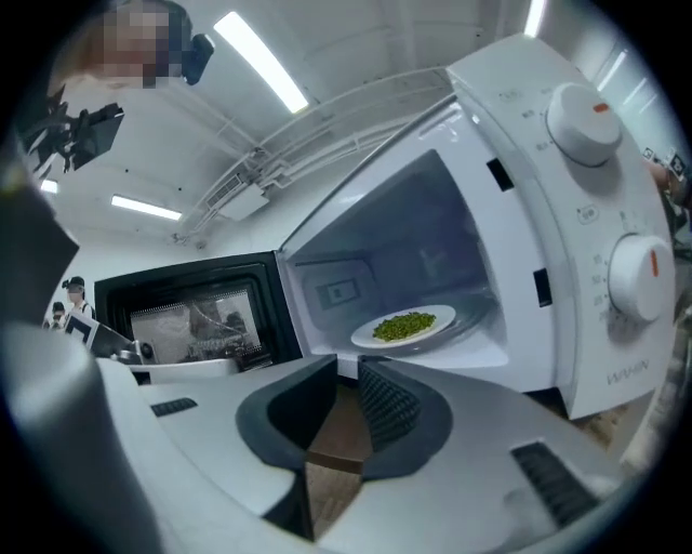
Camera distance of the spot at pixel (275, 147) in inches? 81.8 inches.
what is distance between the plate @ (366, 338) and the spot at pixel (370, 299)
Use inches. 9.2 inches.
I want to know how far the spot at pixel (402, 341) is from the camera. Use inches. 7.1 inches.
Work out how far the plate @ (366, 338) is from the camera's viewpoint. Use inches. 8.9 inches.
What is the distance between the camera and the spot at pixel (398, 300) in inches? 17.3 inches.
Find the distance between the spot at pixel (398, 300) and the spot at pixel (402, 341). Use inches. 10.6 inches.
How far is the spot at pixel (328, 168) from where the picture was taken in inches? 98.2 inches.
